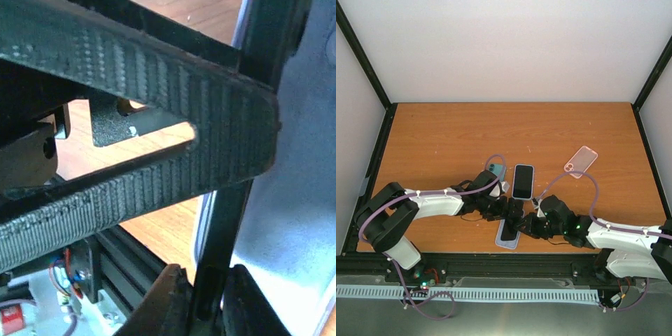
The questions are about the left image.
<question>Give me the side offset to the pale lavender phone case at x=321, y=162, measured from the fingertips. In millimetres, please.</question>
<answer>Right 41 millimeters</answer>
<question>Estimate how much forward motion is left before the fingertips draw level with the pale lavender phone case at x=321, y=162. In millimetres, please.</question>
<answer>41 millimeters</answer>
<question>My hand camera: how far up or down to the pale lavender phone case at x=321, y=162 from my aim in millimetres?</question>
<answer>Up 15 millimeters</answer>
